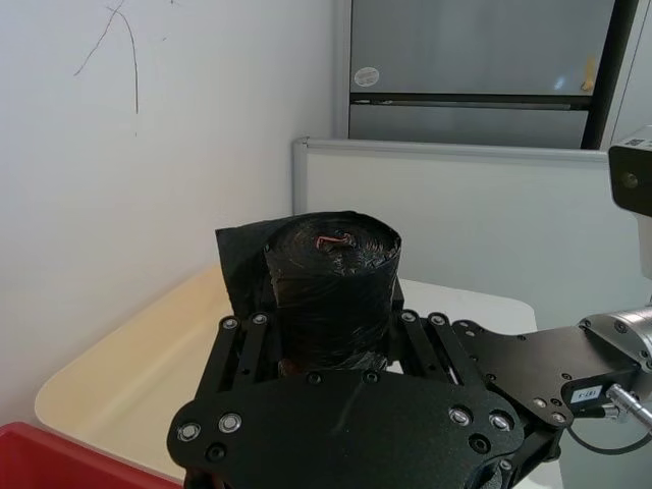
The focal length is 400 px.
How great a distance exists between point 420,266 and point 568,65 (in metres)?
0.692

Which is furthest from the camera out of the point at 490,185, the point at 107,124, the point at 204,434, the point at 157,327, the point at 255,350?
the point at 490,185

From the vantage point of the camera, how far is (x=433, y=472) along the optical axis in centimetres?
9.1

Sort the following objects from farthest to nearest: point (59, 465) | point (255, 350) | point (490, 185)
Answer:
point (490, 185) > point (59, 465) > point (255, 350)

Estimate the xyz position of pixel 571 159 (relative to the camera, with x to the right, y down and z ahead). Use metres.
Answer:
(0.468, -0.152, 0.767)

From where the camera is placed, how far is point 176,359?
53.4cm

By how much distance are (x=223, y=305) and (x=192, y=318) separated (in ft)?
0.191

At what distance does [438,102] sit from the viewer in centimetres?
118.1

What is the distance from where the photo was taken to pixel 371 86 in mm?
1222

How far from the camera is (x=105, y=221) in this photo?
1.499ft

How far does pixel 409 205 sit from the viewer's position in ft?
2.913

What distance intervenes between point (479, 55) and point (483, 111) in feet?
0.500

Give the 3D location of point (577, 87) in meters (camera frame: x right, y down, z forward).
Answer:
(0.671, -0.407, 1.069)

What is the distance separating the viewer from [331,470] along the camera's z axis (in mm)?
91

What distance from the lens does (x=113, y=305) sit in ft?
1.603

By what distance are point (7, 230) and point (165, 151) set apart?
22.0 cm

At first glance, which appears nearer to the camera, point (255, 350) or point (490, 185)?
point (255, 350)

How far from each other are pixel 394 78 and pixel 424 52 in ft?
0.355

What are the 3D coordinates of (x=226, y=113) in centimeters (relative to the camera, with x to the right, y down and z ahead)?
(-16.4, -20.3, 65.2)

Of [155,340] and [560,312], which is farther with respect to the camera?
[560,312]

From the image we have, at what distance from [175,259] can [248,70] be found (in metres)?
0.347

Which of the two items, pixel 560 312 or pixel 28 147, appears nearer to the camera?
pixel 28 147

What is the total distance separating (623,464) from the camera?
0.946m
